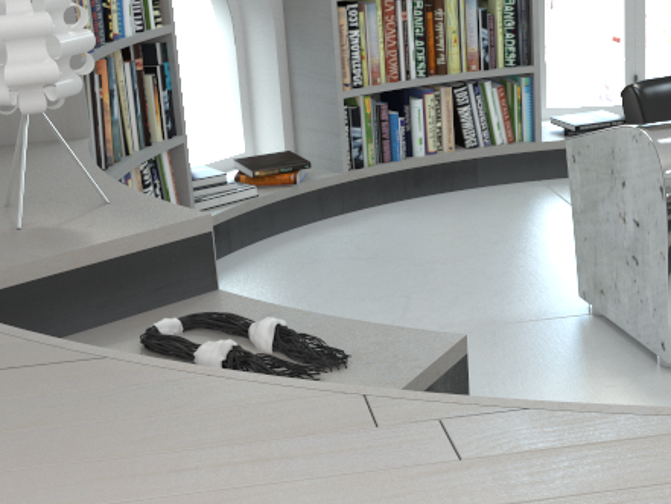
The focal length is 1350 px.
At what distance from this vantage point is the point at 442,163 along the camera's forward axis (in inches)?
231

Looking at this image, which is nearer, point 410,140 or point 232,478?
point 232,478

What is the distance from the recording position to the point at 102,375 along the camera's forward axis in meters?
2.03

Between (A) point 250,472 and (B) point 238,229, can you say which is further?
(B) point 238,229

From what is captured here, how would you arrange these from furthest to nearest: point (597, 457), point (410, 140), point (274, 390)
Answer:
point (410, 140), point (274, 390), point (597, 457)

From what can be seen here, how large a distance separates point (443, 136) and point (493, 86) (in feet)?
1.08

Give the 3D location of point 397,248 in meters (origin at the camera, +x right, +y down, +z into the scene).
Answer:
(0.24, -0.01, 5.11)

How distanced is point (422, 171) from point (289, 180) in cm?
68

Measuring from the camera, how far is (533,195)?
18.9 ft

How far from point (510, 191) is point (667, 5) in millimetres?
26812

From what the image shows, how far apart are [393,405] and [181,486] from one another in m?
0.34

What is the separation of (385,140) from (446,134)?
11.9 inches

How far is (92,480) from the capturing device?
1671 mm

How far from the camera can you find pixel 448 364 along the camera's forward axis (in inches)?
99.6

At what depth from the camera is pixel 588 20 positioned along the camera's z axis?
102 feet

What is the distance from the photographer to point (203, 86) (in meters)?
26.9

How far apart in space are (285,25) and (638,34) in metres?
1.70

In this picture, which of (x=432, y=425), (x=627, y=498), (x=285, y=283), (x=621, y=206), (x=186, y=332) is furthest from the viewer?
(x=285, y=283)

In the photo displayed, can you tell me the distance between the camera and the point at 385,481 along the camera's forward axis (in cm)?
161

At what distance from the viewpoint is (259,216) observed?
17.5ft

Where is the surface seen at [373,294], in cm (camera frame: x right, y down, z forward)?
(13, 15, 459)

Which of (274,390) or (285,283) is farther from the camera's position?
(285,283)

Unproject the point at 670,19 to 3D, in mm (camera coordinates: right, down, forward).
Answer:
(7742, -5371, 31300)
